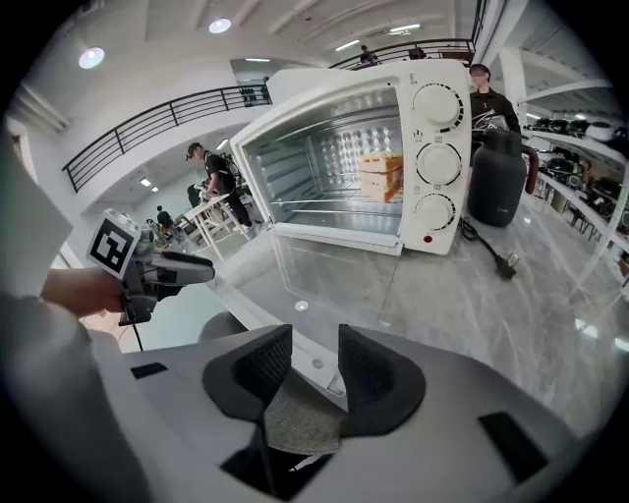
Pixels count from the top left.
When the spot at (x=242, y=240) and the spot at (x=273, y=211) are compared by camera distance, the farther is the spot at (x=242, y=240).
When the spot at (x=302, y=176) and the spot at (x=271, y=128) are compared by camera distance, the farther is the spot at (x=302, y=176).
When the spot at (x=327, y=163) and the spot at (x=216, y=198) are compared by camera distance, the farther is the spot at (x=216, y=198).
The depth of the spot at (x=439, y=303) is 163 mm.
